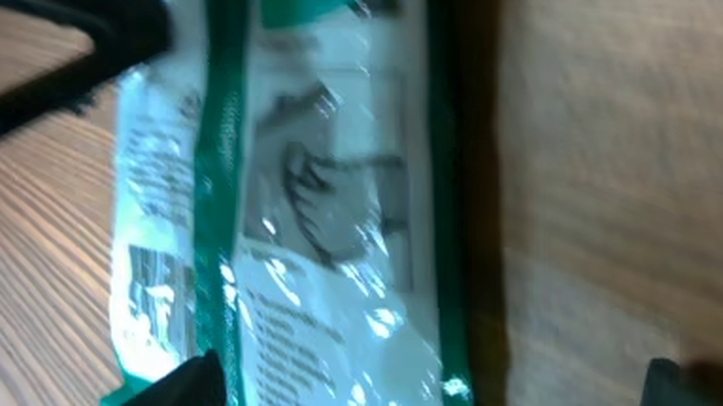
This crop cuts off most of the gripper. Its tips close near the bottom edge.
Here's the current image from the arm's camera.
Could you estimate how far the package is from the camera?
13 cm.
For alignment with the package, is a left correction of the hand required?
Yes.
